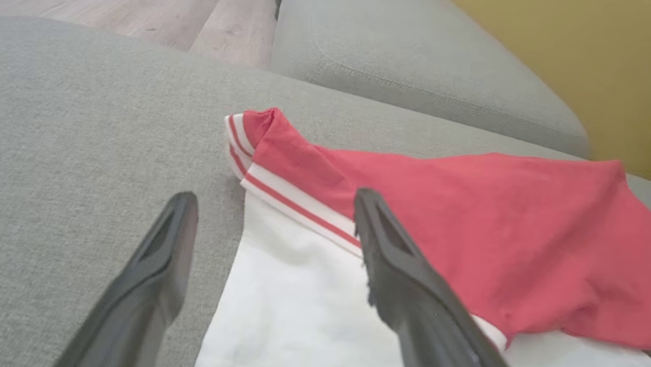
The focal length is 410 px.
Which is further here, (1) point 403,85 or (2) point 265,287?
(1) point 403,85

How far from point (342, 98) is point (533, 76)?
639mm

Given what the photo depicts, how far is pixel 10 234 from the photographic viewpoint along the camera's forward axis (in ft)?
0.59

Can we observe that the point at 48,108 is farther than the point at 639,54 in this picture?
No

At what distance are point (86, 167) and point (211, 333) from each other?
12.9 centimetres

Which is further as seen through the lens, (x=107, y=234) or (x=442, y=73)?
(x=442, y=73)

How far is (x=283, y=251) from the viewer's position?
22.4 centimetres

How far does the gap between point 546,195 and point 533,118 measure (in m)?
0.45

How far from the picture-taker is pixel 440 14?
3.454 feet

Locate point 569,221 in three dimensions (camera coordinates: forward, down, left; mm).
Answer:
(312, 27, -174)

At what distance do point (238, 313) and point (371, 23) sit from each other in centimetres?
70.0

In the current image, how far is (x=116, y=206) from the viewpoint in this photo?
0.699 ft

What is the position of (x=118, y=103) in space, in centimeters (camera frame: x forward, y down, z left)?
(28.7, -6.0, 15.7)

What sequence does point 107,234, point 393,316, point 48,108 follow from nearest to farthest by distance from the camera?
point 393,316 → point 107,234 → point 48,108

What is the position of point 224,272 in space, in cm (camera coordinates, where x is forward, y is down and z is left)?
(20.8, 4.7, 5.3)

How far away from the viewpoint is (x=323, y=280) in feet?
0.71

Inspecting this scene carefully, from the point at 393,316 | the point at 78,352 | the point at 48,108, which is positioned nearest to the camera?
the point at 78,352

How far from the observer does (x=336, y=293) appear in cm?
21.4

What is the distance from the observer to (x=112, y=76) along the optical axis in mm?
317

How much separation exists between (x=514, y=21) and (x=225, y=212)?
119.3cm

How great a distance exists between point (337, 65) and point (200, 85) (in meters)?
0.34

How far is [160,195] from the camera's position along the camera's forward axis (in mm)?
230

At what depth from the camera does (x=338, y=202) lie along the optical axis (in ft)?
0.79
